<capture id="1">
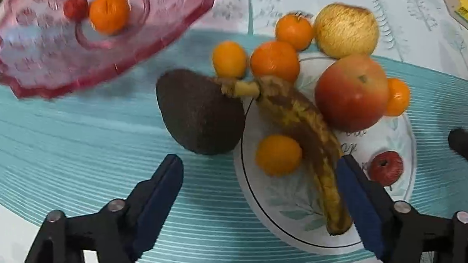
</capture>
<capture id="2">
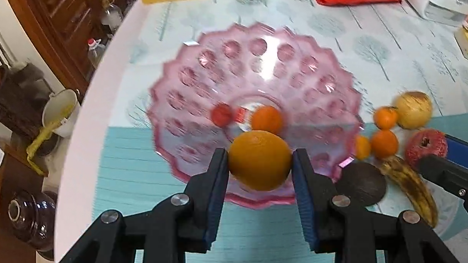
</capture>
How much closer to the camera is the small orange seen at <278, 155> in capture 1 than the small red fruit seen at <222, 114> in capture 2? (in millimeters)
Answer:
149 mm.
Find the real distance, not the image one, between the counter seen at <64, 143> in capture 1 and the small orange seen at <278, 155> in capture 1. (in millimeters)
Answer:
Around 196 mm.
